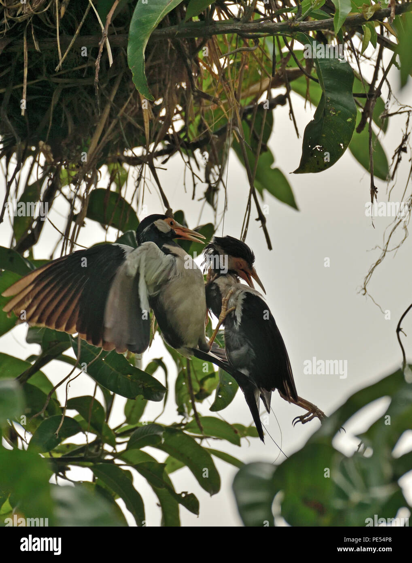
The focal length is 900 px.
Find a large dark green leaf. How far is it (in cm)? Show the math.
Pixel: (329, 114)
Edge pixels: (322, 170), (335, 58)
Span in pixels = √((335 − 322)² + (170 − 58)²) = 113 px
Actual span ≈ 9.3 cm
Distance = focal length × actual span / span in pixels = 900 × 9.3 / 113 = 74.1 cm
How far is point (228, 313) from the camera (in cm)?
74.1
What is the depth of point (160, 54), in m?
0.847
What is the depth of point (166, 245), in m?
0.755
